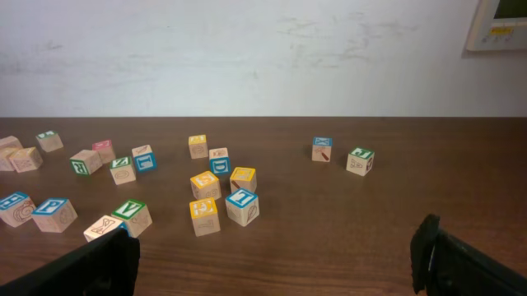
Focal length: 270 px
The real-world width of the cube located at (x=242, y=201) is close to 1.8 inches.
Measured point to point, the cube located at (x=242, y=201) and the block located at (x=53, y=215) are 9.1 inches apart.
